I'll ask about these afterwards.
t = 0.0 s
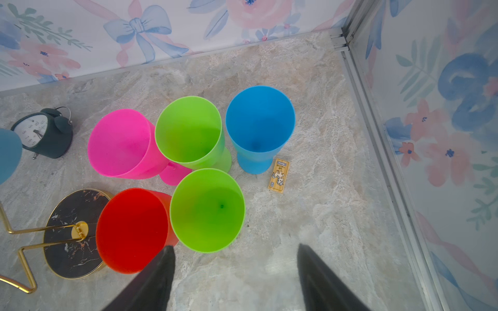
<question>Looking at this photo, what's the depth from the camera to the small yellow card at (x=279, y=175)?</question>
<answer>Around 33.9 cm.</answer>
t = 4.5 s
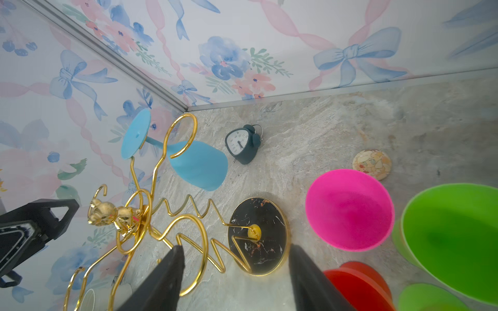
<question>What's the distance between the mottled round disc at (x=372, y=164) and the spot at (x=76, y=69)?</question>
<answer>Around 85.2 cm.</answer>
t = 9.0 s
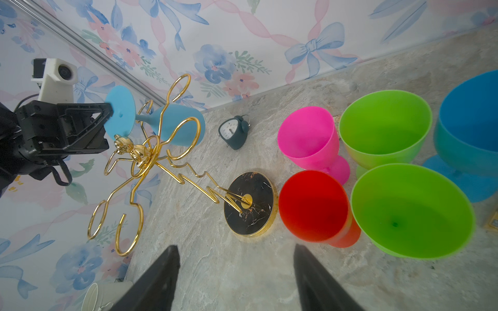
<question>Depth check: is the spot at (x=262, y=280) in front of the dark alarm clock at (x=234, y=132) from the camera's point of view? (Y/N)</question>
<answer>Y.</answer>
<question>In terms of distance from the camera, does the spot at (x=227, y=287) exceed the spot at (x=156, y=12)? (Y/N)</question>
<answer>N.</answer>
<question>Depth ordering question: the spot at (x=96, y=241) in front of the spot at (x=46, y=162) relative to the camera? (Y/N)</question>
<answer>N.</answer>
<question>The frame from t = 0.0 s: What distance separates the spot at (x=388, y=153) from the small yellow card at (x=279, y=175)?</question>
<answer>Around 26.5 cm.</answer>
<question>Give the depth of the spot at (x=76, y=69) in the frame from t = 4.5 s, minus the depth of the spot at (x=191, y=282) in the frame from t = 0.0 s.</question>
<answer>24.3 cm.</answer>
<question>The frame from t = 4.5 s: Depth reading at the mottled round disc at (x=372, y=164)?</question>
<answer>Around 32.0 cm.</answer>
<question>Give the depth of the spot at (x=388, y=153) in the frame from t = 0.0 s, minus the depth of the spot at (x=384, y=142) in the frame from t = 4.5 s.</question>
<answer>6.3 cm.</answer>
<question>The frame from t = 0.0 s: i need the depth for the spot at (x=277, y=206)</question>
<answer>Around 34.0 cm.</answer>
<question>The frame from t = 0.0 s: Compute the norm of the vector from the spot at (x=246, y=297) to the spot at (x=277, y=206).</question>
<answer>Around 15.9 cm.</answer>
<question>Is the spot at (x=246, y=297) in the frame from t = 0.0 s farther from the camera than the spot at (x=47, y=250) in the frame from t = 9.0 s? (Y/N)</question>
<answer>N.</answer>
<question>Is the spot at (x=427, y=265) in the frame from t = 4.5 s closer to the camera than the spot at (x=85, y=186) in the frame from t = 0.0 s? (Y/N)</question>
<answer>Y.</answer>
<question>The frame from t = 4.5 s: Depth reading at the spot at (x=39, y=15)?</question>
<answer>Around 49.5 cm.</answer>
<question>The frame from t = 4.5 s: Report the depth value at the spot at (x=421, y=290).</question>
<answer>Around 24.4 cm.</answer>
